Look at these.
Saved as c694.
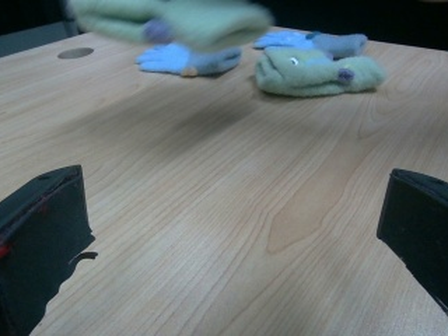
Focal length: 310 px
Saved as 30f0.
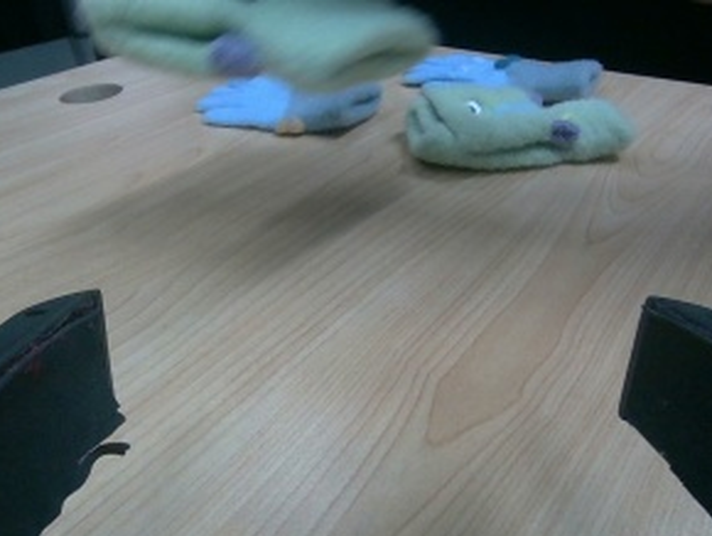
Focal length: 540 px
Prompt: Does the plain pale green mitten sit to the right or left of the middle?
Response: right

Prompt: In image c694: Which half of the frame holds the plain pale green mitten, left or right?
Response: right

